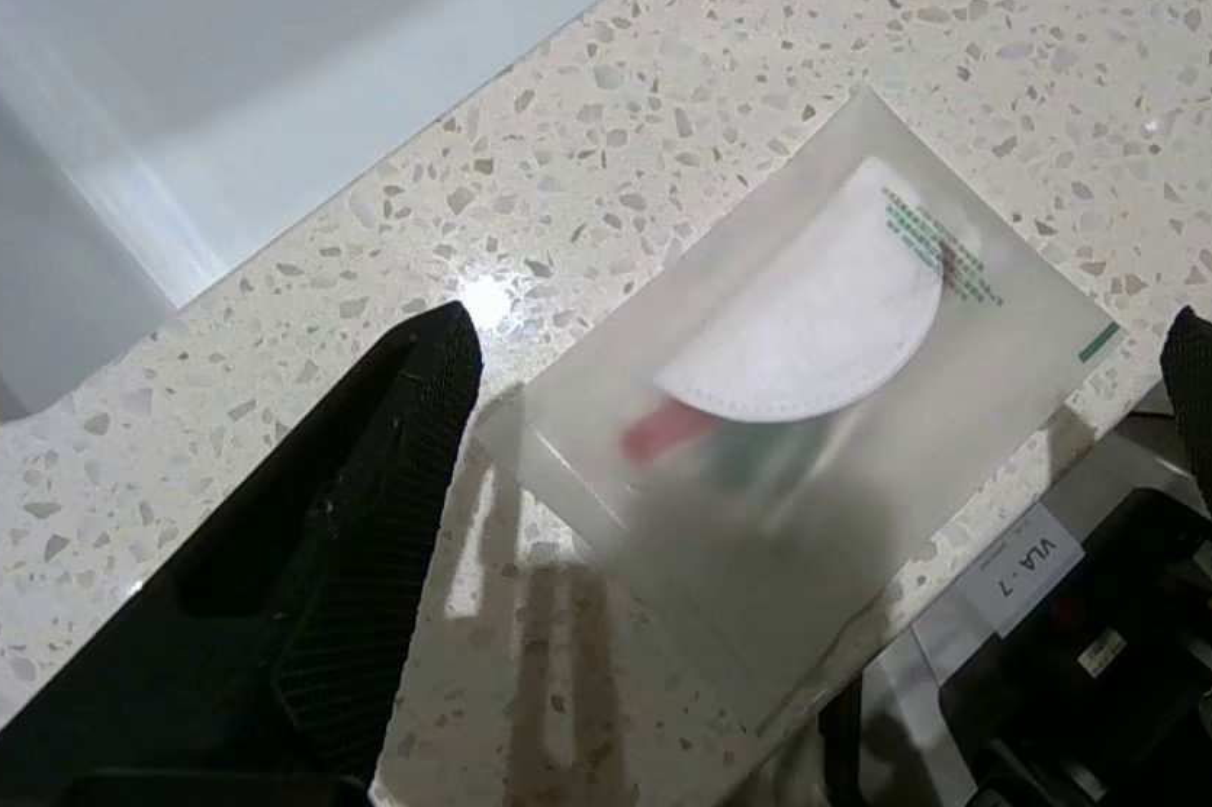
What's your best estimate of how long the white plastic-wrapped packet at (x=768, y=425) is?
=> 10 cm
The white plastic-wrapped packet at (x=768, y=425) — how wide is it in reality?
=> 7 cm
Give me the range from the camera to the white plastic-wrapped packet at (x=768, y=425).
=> 17 cm
